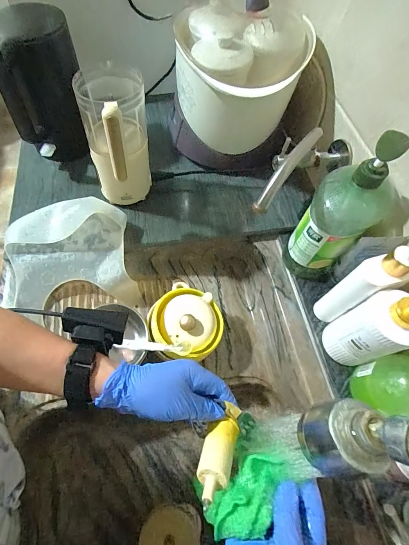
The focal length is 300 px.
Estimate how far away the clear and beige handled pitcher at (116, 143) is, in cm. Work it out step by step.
Edge pixels: (100, 63), (137, 203)
Actual size ≈ 25.8 cm
Size in pixels = √((137 − 100)² + (203 − 63)²) = 145 px
Distance = focal length × actual size / size in pixels = 300 × 25.8 / 145 = 53.4 cm
